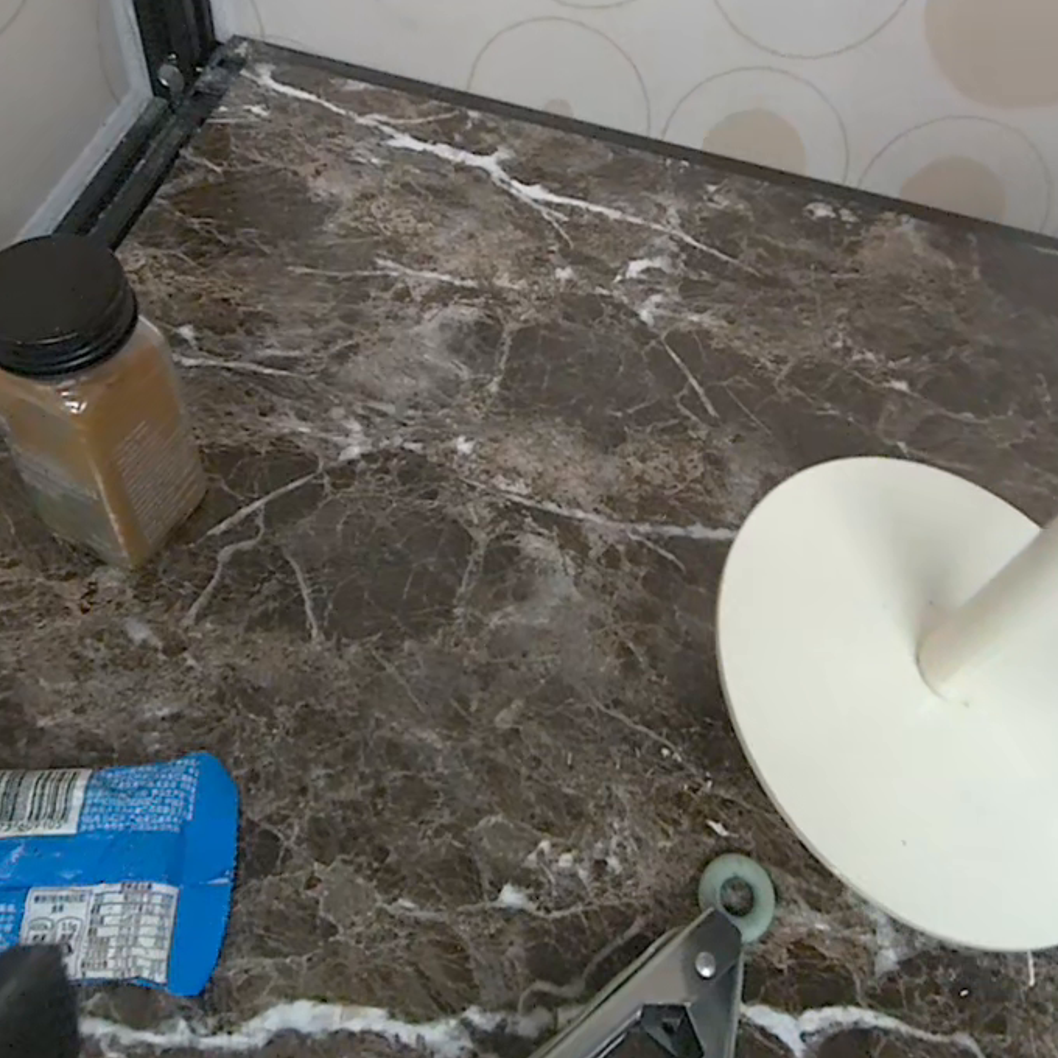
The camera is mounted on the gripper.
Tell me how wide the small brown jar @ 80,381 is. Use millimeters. I'd say 52 millimeters.
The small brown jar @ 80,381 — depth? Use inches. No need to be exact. Its depth is about 12 inches.
